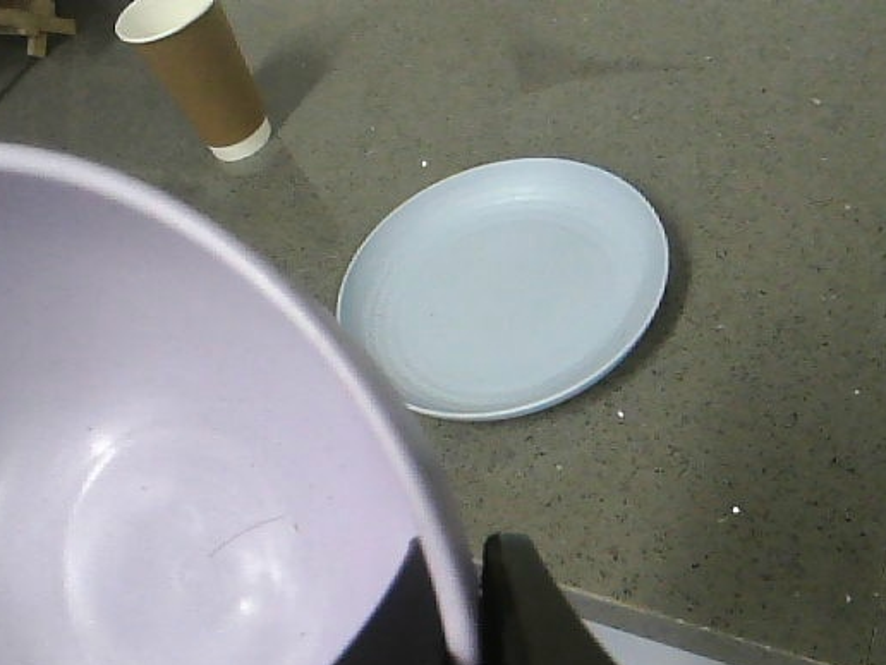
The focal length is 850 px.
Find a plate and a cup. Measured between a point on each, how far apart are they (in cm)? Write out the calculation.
Plate: pixel (502, 291), depth ≈ 57.0 cm
Cup: pixel (186, 42), depth ≈ 66.0 cm
Difference across the image ≈ 31.3 cm
Depth difference = 66.0 − 57.0 = 9.0 cm
Straight-line distance = √(difference across the image² + depth difference²) = √(31.3² + 9.0²) = 32.6 cm
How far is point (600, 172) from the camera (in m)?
0.581
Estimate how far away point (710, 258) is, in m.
0.550
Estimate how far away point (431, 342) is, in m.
0.559
